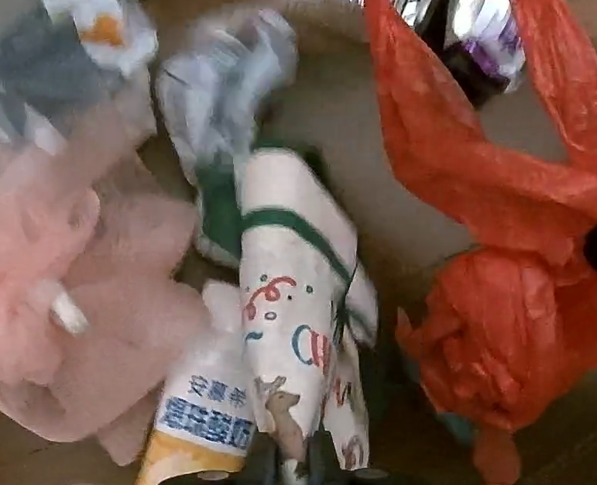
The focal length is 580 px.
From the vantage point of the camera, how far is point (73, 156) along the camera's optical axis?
0.26m

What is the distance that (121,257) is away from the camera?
254 millimetres

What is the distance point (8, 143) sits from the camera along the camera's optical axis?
248 mm

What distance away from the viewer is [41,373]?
0.22m

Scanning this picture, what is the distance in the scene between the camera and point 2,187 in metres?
0.25

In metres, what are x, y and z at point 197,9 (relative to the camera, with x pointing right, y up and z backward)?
(-0.055, 0.129, -0.297)

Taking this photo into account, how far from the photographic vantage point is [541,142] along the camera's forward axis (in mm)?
333

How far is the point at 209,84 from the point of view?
266 millimetres

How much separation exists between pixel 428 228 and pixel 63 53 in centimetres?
21.0

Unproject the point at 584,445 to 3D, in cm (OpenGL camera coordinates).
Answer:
(17.3, -11.7, -30.3)

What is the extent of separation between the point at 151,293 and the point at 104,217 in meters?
0.04

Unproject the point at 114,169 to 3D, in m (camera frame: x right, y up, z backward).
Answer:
(-0.090, 0.037, -0.274)

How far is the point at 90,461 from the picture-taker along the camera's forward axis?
27.5 cm

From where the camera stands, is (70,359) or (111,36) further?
(111,36)

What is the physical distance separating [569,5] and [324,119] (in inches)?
8.00

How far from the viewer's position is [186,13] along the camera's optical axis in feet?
0.97

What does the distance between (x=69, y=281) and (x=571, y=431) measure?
11.21 inches

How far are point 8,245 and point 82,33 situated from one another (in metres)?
0.11

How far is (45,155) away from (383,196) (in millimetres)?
176
